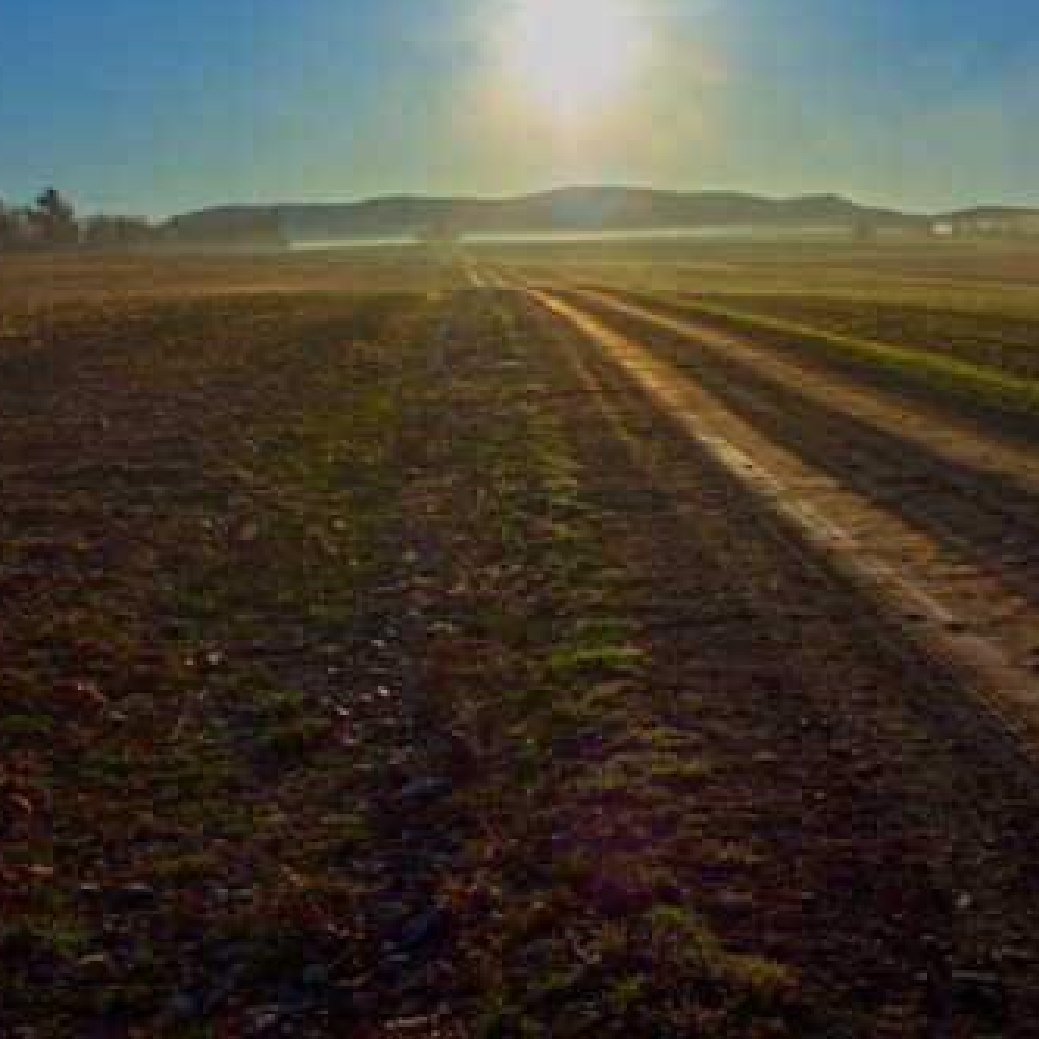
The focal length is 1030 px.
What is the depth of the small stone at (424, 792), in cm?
662.1
